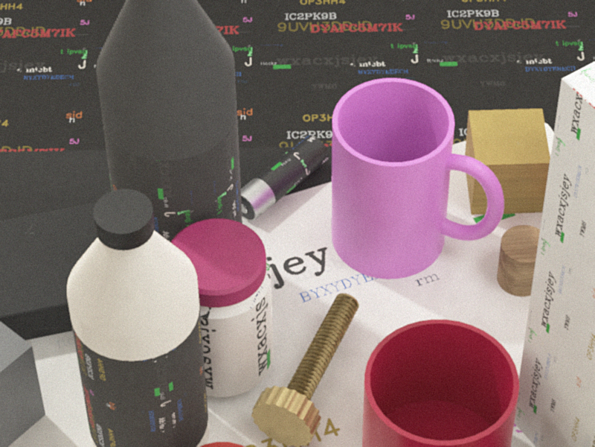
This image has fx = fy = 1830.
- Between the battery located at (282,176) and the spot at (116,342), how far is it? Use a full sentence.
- The 3D distance between the spot at (116,342) and the battery located at (282,176) comes to 26 cm.
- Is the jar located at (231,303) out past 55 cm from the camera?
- yes
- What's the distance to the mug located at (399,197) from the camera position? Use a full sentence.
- The z-distance from the camera to the mug located at (399,197) is 108 cm.
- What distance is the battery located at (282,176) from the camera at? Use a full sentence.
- The estimated depth of the battery located at (282,176) from the camera is 117 cm.
